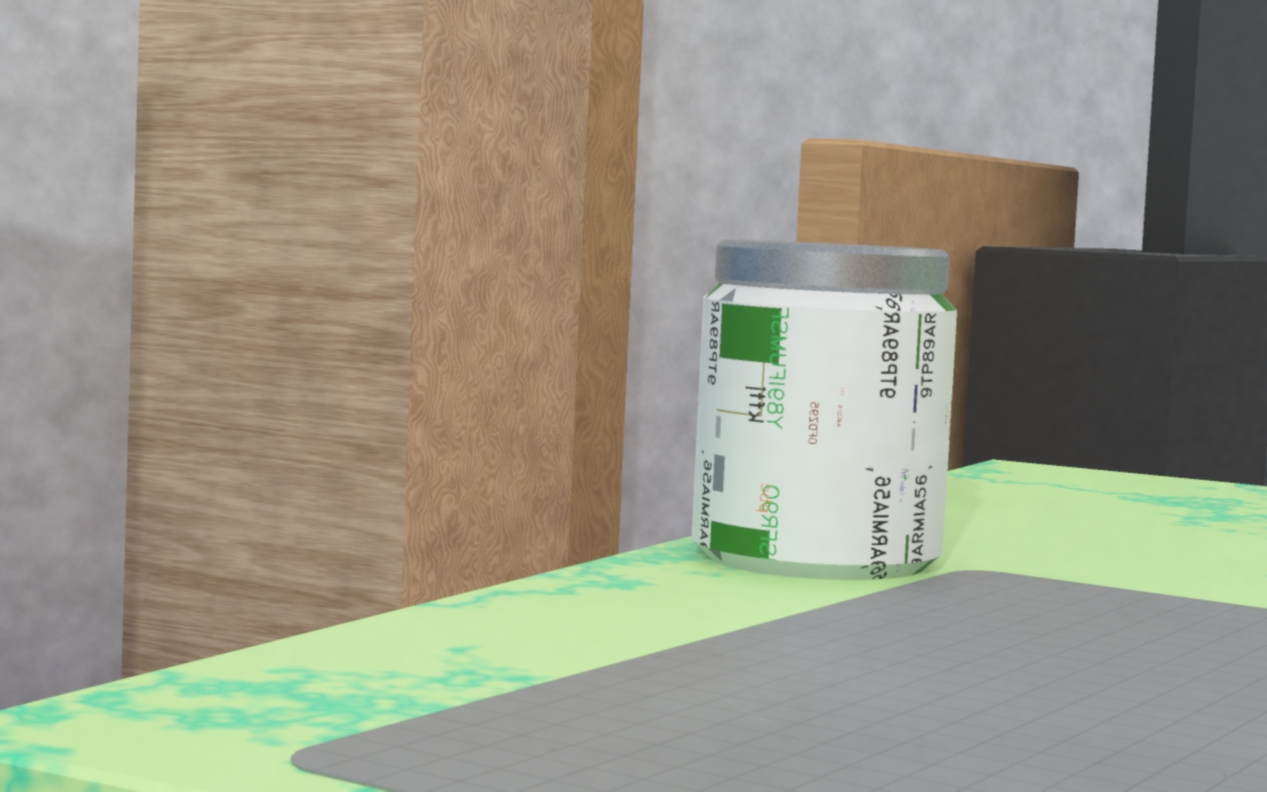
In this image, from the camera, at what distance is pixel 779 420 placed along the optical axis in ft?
2.370

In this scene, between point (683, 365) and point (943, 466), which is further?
point (683, 365)

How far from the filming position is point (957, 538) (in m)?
0.838

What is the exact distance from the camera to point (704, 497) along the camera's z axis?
748 millimetres

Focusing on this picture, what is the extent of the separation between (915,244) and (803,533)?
3.217 feet

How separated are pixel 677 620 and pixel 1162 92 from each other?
1.330 metres

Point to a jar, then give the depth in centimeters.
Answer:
[825,409], 71.8 centimeters

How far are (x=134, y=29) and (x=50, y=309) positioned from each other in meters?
0.378

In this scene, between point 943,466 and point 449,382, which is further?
point 449,382

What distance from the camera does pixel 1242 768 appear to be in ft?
1.622

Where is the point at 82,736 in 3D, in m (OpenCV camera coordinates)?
(-0.119, 0.074, 0.478)

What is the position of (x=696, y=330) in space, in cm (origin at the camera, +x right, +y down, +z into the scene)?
(9.3, -9.7, 325.8)

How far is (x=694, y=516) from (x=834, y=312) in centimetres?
9.3

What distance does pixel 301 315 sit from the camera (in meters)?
1.920

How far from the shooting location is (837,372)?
2.353ft

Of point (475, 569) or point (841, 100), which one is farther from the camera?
point (841, 100)

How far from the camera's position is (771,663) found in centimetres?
58.5

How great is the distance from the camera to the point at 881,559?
0.727 m
